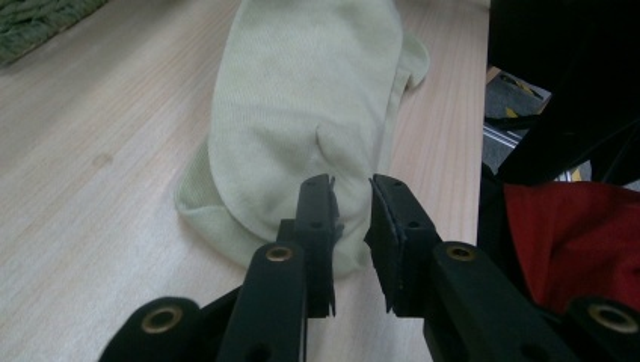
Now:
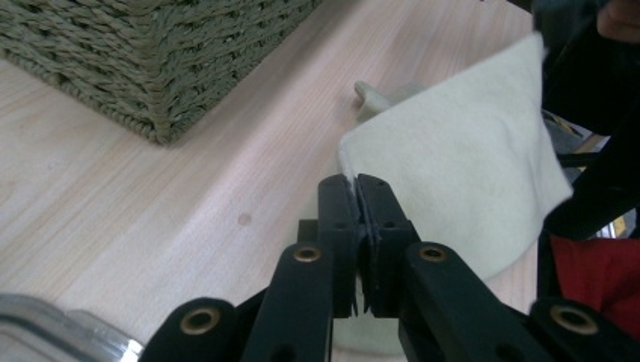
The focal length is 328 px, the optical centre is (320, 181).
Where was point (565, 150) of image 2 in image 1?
[526, 112]
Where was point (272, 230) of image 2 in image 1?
[140, 172]
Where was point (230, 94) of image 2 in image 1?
[96, 14]
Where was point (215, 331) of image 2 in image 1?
on the gripper
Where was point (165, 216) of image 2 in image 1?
out of view
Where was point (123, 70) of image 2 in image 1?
out of view
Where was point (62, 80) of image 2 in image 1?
out of view
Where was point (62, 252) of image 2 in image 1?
out of view
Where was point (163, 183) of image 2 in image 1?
out of view
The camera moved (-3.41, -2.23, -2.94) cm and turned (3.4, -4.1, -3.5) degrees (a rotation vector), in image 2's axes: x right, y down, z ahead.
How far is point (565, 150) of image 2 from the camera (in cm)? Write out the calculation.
Same point in image 1: (526, 112)
Lens distortion: small
Without the rotation = (526, 112) rotated by (-3.4, 4.1, 3.5) degrees = (562, 143)
Parallax in y = 143 - 150 = -7 px, too small to triangulate
Estimated depth ≈ 134.3 cm
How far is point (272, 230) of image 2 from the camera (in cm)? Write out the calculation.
Same point in image 1: (140, 172)
Lens distortion: small
Without the rotation = (140, 172) rotated by (-3.4, 4.1, 3.5) degrees = (170, 182)
Parallax in x = 170 - 272 = -102 px
Pixels from centre = 170 - 320 = -150 px
Depth = (focal length · move right - pixels from centre · move ahead) / parallax = (328 · (-3.41) - (-150) · (-2.94)) / (-102) = (-1118.48 - 441) / (-102) = -1559.48 / (-102) = 15.3 cm
